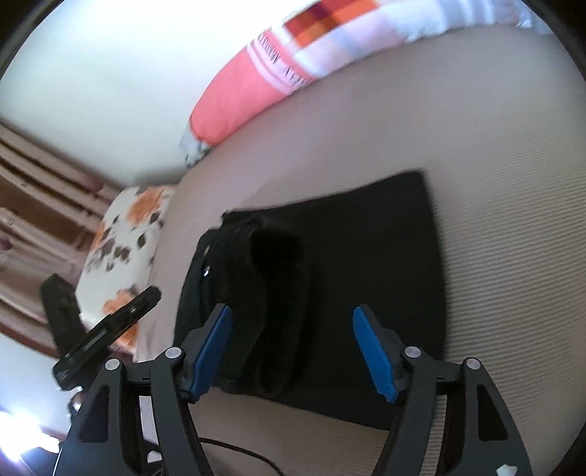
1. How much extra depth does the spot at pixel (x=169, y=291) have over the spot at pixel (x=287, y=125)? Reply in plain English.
From the camera, the spot at pixel (x=169, y=291) is more distant than the spot at pixel (x=287, y=125) by 82 mm.
